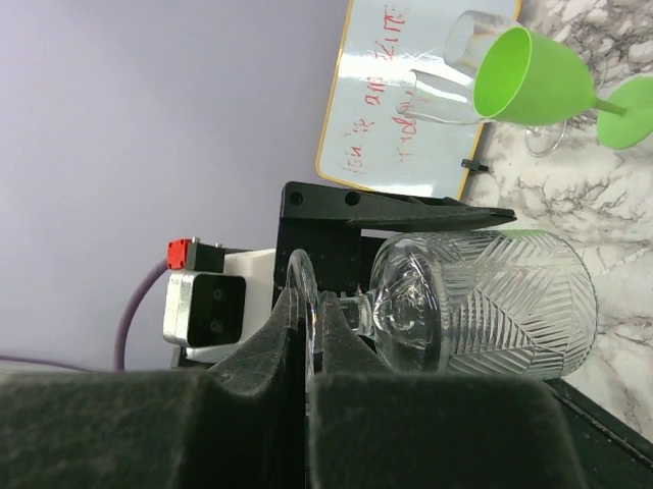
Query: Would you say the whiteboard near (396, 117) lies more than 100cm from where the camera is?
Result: no
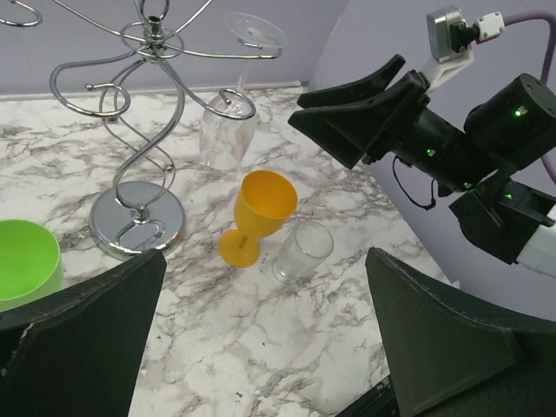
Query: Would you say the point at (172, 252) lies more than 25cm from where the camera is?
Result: yes
